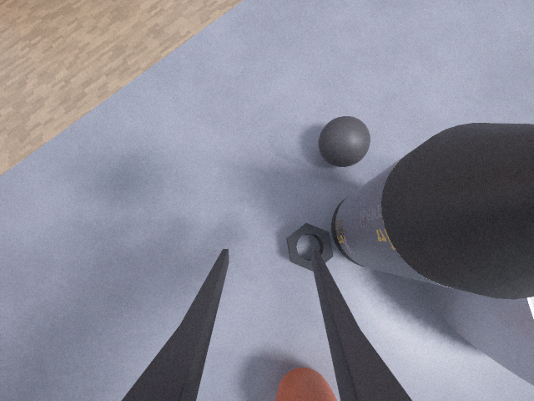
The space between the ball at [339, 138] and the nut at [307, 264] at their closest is 5.2 cm.
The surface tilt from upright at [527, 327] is 0 degrees.
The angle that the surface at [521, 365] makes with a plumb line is 1 degree.
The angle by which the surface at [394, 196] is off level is 90 degrees.
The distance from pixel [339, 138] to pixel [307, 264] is 9.6 cm.
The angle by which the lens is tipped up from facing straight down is 11 degrees.
